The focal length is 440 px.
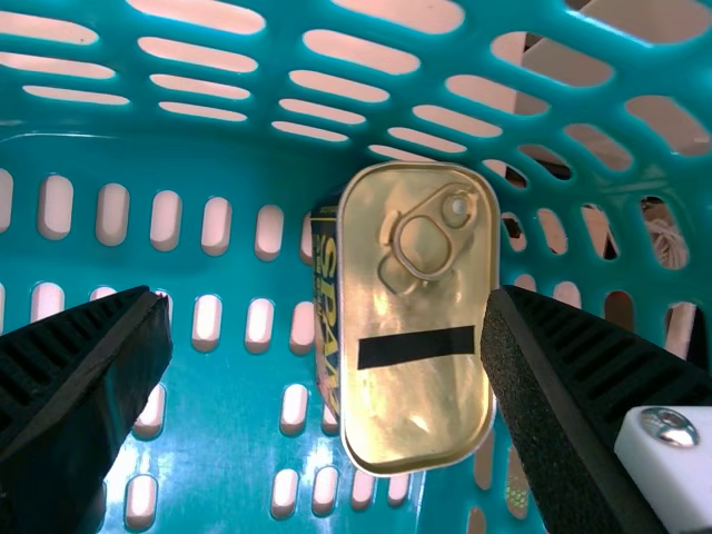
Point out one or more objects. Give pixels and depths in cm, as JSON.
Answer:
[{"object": "gold tin", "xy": [419, 406], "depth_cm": 14.3}]

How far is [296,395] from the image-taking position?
179mm

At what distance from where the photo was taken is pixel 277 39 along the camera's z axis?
0.09 meters

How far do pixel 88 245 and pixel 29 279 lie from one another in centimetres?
2.1

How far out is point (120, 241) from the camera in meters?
0.15

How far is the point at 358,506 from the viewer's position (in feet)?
0.64

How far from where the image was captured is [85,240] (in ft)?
0.49

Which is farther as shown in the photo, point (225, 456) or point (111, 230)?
point (225, 456)

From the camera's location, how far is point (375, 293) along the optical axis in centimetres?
13.5

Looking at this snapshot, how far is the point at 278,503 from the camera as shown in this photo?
7.13 inches

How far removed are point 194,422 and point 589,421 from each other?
0.473 ft

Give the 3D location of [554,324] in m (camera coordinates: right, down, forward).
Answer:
(0.045, 0.014, 0.097)

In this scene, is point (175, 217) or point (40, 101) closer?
point (40, 101)

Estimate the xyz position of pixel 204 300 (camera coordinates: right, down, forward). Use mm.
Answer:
(-57, 15, 164)

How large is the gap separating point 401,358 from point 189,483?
0.10 metres

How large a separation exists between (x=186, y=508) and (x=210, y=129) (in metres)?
0.14

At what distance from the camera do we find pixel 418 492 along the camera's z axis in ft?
0.67

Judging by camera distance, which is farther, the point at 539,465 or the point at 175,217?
the point at 175,217
